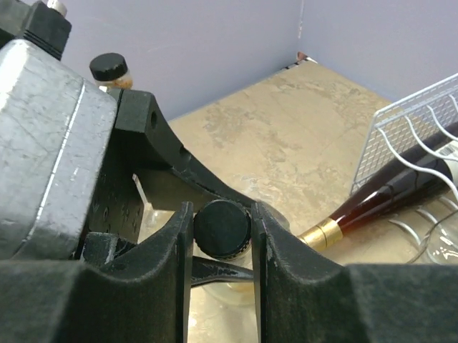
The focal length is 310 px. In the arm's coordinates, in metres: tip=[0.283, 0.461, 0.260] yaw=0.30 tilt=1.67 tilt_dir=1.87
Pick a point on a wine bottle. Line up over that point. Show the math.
Wine bottle: pixel (398, 187)
Where the gripper would land: (223, 208)
Gap right in the image ≈ 0.200 m
Gap up in the image ≈ 0.161 m
Image right, in the arm's axes = (cos(yaw), sin(yaw)) = (cos(0.30), sin(0.30)) = (0.955, 0.296)
Image up, in the arm's axes = (-sin(yaw), cos(yaw)) = (-0.296, 0.955)
Move = gap right × image right + gap up × image up = 0.200 × (0.955, 0.296) + 0.161 × (-0.296, 0.955) = (0.143, 0.213) m
New position = tip + move = (0.283, 0.461) + (0.143, 0.213) = (0.426, 0.674) m
Distance to move = √(0.143² + 0.213²) = 0.257 m
Lined up before the move (within 0.02 m)? 0.257 ≥ 0.02, so no
